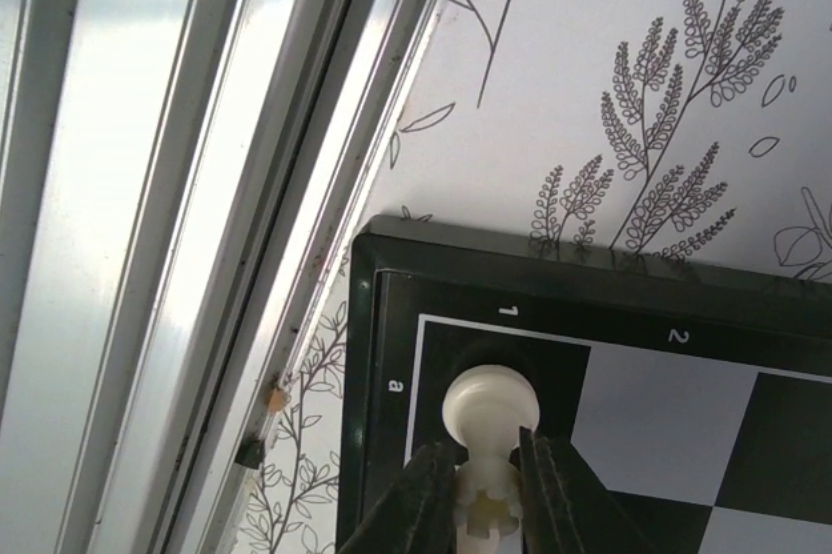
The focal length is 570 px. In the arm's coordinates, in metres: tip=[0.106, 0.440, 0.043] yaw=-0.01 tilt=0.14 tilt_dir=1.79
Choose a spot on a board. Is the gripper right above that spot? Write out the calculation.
Board: at (804, 421)
Where the gripper would land: (499, 473)
Error right in the picture ≈ 0.058 m
Error up in the picture ≈ 0.001 m
Picture right, in the arm's axes = (cos(yaw), sin(yaw)) = (cos(-0.01), sin(-0.01)) = (1.000, -0.010)
Picture up, in the arm's axes = (-sin(yaw), cos(yaw)) = (0.010, 1.000)
Move = error right × picture right + error up × picture up = 0.058 × (1.000, -0.010) + 0.001 × (0.010, 1.000) = (0.058, 0.000) m
Goal = tip + move = (0.106, 0.440) + (0.058, 0.000) = (0.164, 0.440) m
Distance to move = √(0.058² + 0.000²) = 0.058 m
Lined up (within 0.02 m)? 0.058 ≥ 0.02, so no
